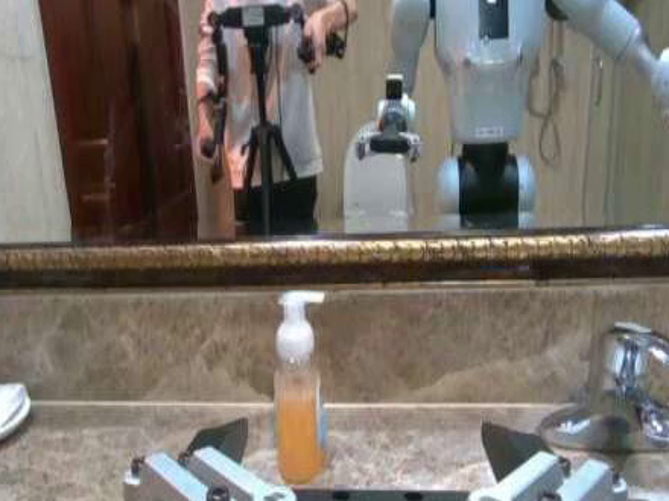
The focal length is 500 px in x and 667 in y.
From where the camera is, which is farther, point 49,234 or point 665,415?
point 49,234

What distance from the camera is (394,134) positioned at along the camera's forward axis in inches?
40.19

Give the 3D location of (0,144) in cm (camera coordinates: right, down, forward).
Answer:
(-69.6, -16.5, 103.5)

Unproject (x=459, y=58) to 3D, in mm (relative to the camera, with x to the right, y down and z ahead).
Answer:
(300, -346, 1189)

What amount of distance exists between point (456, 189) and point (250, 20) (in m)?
0.73

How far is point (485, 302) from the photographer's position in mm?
593

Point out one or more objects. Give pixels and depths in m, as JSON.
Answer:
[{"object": "soap bottle", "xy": [298, 393], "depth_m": 0.513}]

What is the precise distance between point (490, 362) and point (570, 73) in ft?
7.69

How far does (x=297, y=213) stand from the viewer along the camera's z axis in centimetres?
161.9

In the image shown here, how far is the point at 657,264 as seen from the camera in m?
0.57

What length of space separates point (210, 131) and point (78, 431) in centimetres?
100.1

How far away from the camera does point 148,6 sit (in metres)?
1.81

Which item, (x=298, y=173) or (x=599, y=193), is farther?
(x=599, y=193)

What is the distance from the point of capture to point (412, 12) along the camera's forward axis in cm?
120.9

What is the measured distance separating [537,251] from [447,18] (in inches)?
29.85

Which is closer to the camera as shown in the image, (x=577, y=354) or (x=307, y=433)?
(x=307, y=433)

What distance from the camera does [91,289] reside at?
645mm

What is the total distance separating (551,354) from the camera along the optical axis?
1.944 ft
